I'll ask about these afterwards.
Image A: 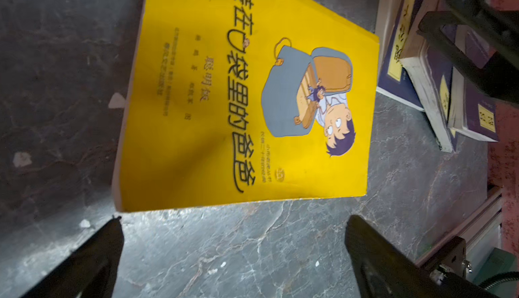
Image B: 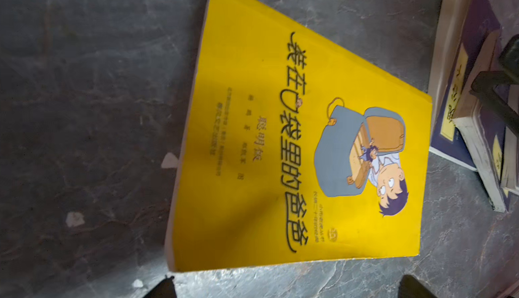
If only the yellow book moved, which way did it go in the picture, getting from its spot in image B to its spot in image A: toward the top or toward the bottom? toward the top
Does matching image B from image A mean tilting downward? no
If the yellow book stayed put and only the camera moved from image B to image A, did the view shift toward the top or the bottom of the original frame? the bottom
